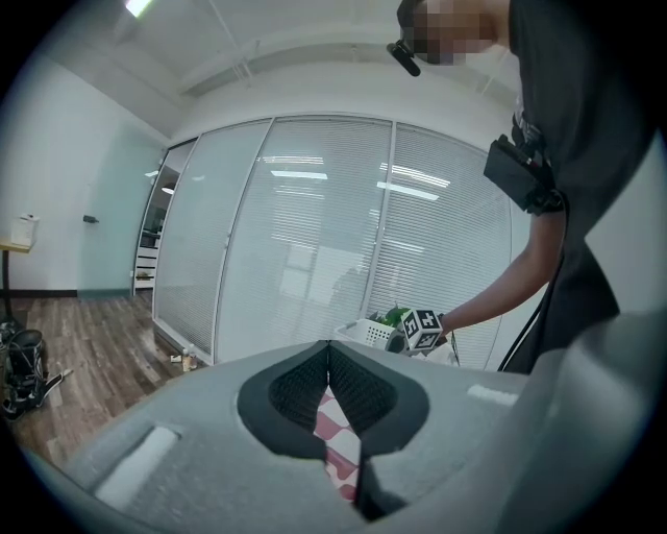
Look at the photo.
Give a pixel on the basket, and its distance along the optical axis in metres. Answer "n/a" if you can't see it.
(370,333), 0.620 m
